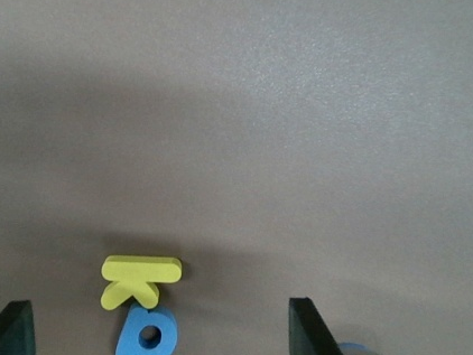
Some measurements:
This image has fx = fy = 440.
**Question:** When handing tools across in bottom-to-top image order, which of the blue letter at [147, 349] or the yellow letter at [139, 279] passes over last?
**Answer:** The yellow letter

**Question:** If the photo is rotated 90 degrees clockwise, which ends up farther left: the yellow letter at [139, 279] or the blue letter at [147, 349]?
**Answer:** The blue letter

